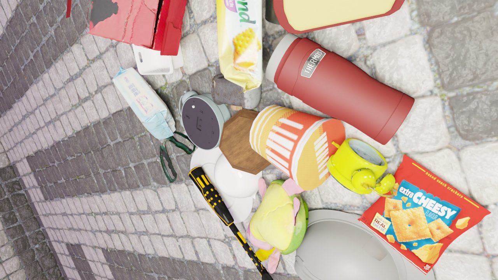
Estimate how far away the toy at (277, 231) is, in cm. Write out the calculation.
Edges: (291, 178), (268, 272)
Physical span parallel to the image plane ≈ 18.7 cm
Span in the image = √((291 - 268)² + (272 - 178)²) = 97 px
Focal length ≈ 360 px
Distance = focal length · physical span / span in the image = 360 · 18.7 / 97 = 69.4 cm
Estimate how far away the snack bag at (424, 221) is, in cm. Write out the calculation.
Edges: (403, 155), (487, 215)
Physical span parallel to the image plane ≈ 15.7 cm
Span in the image = √((487 - 403)² + (215 - 155)²) = 103 px
Distance = focal length · physical span / span in the image = 360 · 15.7 / 103 = 54.9 cm
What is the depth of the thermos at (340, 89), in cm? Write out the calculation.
Edges: (273, 51), (401, 124)
Physical span parallel to the image plane ≈ 21.9 cm
Span in the image = √((401 - 273)² + (124 - 51)²) = 147 px
Distance = focal length · physical span / span in the image = 360 · 21.9 / 147 = 53.6 cm
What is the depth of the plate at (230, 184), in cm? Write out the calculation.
Edges: (190, 164), (252, 205)
Physical span parallel to the image plane ≈ 18.1 cm
Span in the image = √((252 - 190)² + (205 - 164)²) = 74 px
Distance = focal length · physical span / span in the image = 360 · 18.1 / 74 = 88.1 cm
